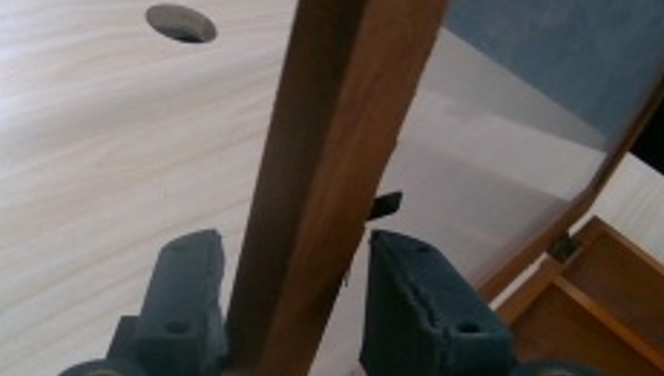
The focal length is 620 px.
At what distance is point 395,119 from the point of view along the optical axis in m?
0.082

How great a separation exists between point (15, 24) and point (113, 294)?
204mm

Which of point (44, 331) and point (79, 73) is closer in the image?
point (44, 331)

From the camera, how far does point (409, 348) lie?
0.082 m

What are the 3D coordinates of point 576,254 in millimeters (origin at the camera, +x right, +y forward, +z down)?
(106, 295, 30)

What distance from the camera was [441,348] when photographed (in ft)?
0.242

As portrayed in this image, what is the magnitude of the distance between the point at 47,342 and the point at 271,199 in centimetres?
17.4

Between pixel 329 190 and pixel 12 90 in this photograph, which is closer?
pixel 329 190

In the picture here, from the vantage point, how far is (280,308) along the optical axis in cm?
8.3

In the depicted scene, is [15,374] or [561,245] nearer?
[15,374]

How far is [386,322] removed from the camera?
0.090m

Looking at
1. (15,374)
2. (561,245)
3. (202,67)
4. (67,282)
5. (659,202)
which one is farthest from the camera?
(659,202)

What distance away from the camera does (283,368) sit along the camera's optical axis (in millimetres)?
94

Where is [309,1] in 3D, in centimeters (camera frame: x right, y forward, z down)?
(-0.3, 6.8, -2.0)

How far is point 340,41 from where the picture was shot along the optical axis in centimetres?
6.8

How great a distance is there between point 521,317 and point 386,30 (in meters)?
0.225

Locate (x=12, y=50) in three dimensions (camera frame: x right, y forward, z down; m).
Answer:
(-0.178, 0.331, -0.078)

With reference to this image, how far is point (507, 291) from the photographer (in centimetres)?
28.9

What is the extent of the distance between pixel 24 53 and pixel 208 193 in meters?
0.138

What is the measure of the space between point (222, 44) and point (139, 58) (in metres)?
0.068

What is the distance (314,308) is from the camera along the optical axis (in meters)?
0.092

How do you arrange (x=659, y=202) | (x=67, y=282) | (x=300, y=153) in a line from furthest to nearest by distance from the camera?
(x=659, y=202), (x=67, y=282), (x=300, y=153)
